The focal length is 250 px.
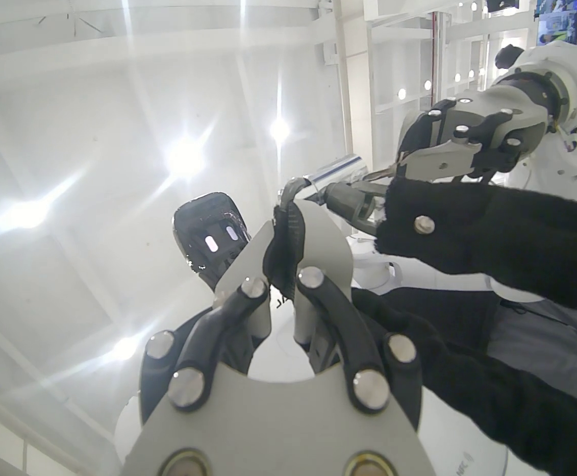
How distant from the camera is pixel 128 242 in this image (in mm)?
3599

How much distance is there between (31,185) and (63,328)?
2.104 metres

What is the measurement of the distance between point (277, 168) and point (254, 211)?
2.917 ft

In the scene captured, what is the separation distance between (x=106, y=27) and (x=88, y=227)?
278.7 centimetres

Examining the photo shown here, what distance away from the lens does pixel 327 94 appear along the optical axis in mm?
4505

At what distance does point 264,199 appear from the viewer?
4367 millimetres

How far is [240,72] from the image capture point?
12.322ft

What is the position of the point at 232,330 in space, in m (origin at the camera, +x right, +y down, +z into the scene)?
(-0.017, 0.028, 0.075)

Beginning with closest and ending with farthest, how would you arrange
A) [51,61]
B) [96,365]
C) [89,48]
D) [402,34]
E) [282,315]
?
[282,315] → [51,61] → [89,48] → [96,365] → [402,34]

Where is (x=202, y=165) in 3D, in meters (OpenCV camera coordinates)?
(-1.373, -1.159, 3.834)

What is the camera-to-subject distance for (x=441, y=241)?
0.304 feet

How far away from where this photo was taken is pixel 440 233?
93 mm

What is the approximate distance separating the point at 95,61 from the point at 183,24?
1371 mm

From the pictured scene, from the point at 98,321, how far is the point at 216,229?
431.6 cm

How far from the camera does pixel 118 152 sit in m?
3.337

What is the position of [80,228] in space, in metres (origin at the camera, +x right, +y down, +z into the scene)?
(-2.972, -0.128, 3.304)

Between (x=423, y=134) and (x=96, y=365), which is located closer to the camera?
(x=423, y=134)

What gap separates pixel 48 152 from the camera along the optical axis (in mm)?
2915

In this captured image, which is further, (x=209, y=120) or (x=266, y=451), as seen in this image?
(x=209, y=120)

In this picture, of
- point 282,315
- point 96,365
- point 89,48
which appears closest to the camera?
point 282,315

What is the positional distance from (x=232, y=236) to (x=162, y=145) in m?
3.755

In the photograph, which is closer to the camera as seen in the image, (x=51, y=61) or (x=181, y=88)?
(x=51, y=61)

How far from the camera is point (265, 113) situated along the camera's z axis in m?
4.072
